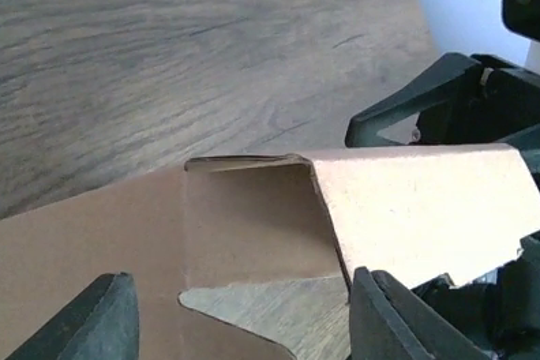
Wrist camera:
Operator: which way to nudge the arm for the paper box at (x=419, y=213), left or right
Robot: Right.
